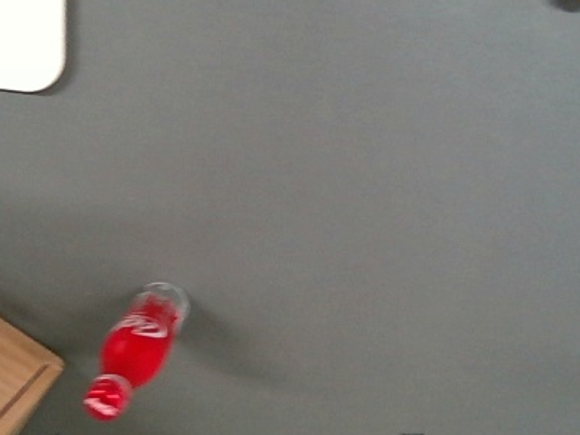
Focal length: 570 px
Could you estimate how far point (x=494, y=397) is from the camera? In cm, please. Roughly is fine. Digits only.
60
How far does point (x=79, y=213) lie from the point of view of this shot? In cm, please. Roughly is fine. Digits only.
55
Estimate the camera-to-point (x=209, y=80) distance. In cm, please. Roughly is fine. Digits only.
52
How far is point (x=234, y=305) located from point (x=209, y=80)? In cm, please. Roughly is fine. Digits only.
22
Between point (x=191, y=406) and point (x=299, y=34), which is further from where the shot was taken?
point (x=191, y=406)
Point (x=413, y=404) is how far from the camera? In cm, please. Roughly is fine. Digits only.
60
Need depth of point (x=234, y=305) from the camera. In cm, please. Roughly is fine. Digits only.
57
